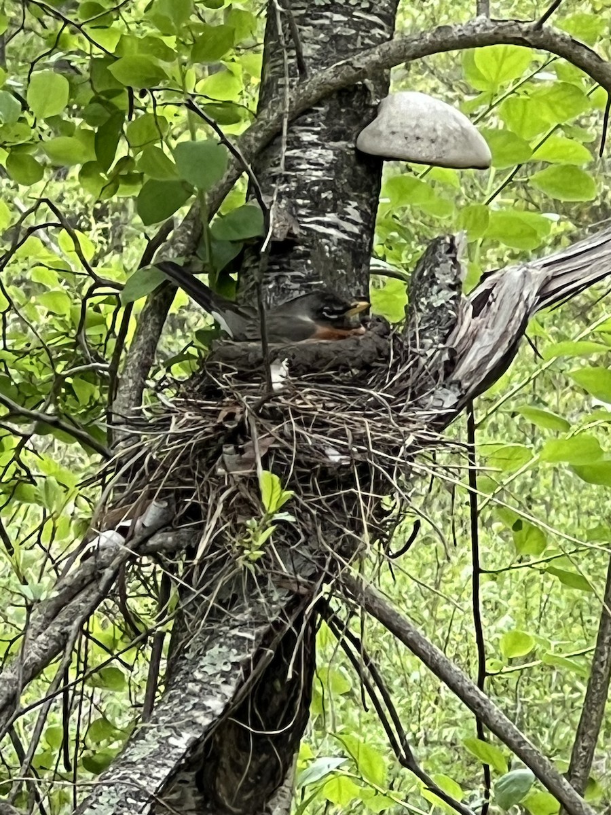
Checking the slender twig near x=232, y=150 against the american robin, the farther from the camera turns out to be the american robin.
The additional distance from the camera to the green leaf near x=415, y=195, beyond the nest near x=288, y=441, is 0.29 metres.
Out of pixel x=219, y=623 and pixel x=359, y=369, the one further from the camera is pixel x=359, y=369.
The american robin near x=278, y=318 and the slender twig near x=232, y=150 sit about 0.35 metres from each other.
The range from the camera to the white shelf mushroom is 1.60 metres.
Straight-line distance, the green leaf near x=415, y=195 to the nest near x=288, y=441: 0.42 metres.
